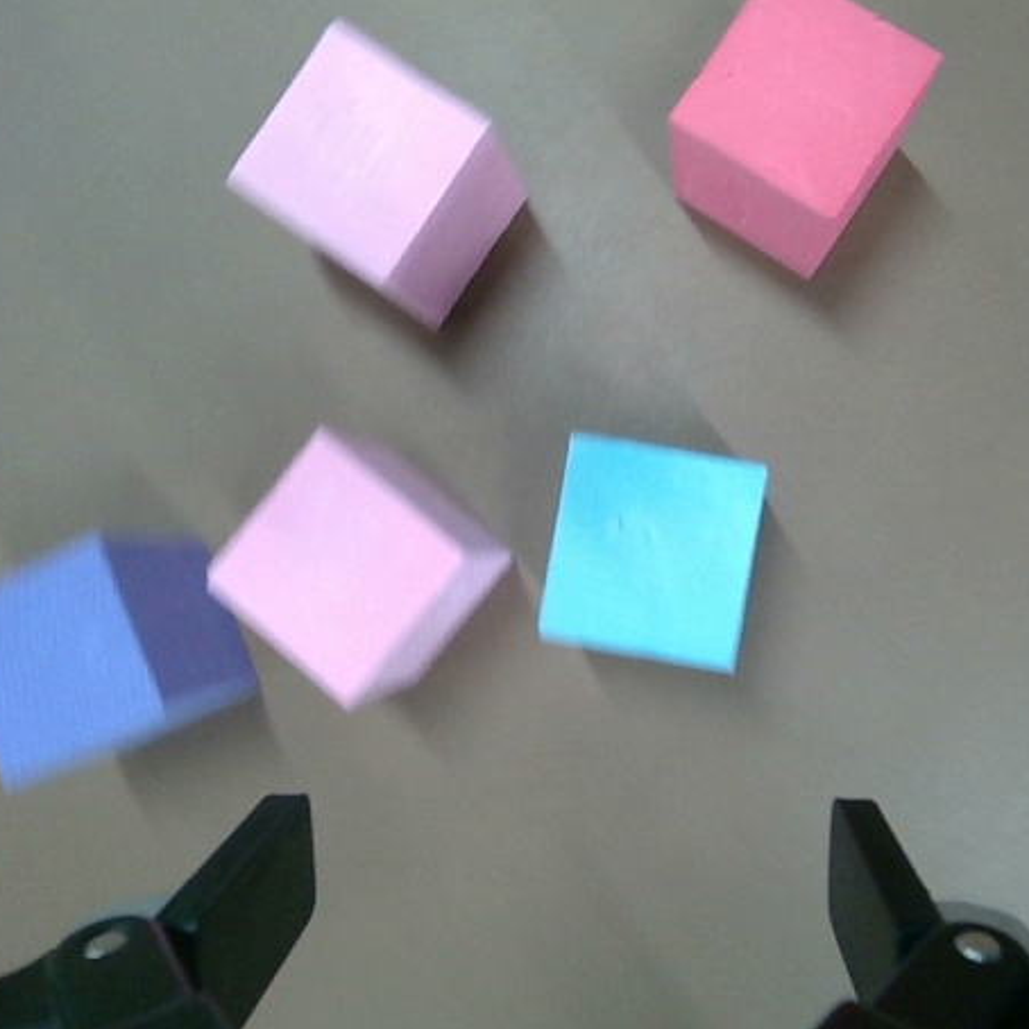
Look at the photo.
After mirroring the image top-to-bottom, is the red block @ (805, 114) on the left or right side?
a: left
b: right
b
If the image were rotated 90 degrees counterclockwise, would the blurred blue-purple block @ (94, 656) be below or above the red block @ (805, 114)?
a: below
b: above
a
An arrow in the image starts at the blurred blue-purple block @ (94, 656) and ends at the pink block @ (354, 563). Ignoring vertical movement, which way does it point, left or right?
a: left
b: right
b
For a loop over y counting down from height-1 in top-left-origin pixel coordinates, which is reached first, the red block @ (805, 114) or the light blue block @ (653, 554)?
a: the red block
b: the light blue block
b
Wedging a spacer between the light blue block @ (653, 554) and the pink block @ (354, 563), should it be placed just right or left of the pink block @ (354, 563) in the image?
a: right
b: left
a
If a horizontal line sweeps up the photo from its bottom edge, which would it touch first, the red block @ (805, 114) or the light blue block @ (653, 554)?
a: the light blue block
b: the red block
a
